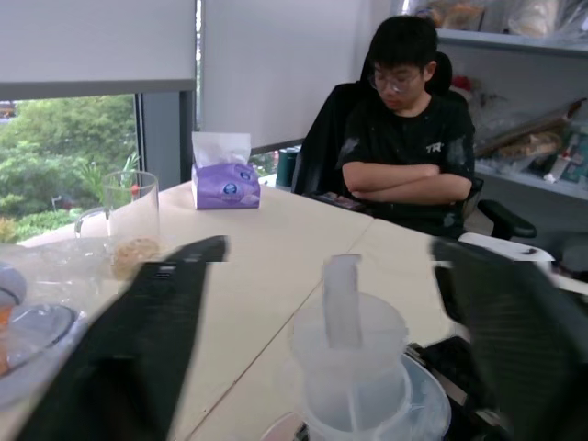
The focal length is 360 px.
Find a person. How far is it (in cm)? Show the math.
Location: (404, 138)
Opposite edges: (357, 105), (473, 139)
Size in pixels = √((473 - 357)² + (139 - 105)²) = 121 px
Real size ≈ 35.7 cm
Distance = focal length × real size / size in pixels = 360 × 35.7 / 121 = 106.2 cm
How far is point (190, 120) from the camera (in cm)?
91.4
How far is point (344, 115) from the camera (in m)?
1.182
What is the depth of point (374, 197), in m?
1.067
